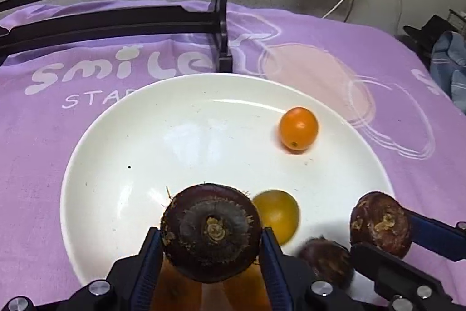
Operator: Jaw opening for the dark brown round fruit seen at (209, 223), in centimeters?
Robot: 4.1 centimeters
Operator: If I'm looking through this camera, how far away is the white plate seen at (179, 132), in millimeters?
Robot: 250 millimeters
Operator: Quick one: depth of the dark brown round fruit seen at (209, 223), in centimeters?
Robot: 11.1 centimeters
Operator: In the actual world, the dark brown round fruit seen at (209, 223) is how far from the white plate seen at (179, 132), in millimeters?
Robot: 151 millimeters
